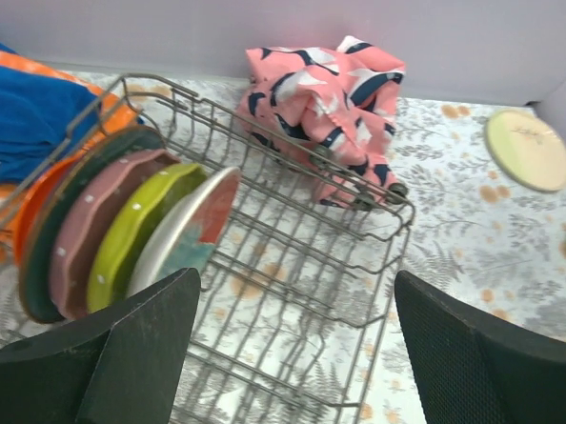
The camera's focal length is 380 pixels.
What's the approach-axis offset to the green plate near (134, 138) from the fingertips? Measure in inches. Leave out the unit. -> 8.1
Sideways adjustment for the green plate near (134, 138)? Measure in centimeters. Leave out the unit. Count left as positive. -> 15.2
